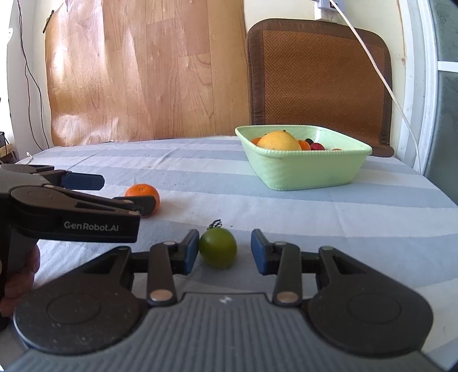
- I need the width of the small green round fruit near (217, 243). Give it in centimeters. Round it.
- Approximately 3cm.
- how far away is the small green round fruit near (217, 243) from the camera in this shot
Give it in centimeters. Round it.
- About 14cm.
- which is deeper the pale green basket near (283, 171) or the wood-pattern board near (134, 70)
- It's the wood-pattern board.
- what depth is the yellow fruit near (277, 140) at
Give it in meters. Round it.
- The depth is 0.25m.
